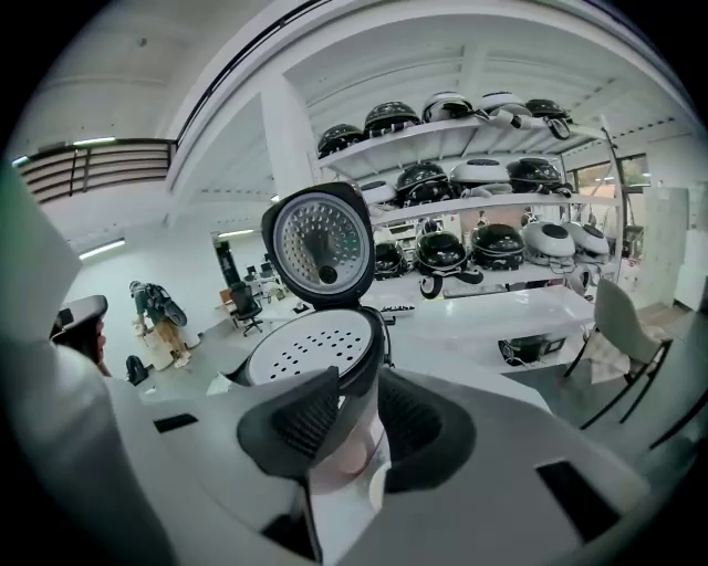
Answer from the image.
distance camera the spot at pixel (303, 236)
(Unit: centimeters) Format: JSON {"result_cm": 36.9}
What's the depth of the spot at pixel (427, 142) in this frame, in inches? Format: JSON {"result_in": 30.5}
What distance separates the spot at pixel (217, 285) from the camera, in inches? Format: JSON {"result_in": 135.4}
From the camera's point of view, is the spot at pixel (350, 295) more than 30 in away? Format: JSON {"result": false}
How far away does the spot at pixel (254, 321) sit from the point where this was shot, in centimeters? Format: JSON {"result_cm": 356.3}
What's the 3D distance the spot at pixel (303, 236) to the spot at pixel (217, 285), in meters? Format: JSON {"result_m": 4.547}
